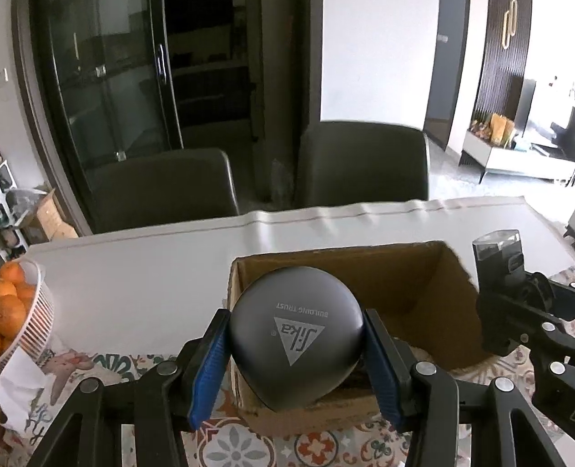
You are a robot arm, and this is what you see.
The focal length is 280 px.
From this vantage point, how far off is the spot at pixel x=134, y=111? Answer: Depth: 120.7 centimeters.
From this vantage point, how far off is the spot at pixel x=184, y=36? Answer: Depth: 229.8 centimeters.
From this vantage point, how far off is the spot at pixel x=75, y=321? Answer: Depth: 37.1 centimeters.
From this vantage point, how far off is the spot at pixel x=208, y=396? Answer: Depth: 7.8 centimeters.
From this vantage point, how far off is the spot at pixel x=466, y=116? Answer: Depth: 218.0 centimeters.
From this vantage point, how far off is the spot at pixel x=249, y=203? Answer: Depth: 181.2 centimeters.
